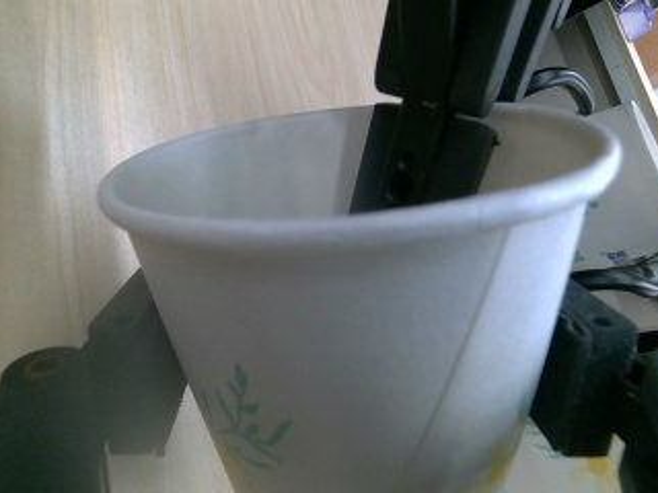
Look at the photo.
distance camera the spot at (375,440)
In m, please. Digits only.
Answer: 0.061
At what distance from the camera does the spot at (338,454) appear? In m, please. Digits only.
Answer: 0.063
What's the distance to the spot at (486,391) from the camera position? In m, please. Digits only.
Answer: 0.061
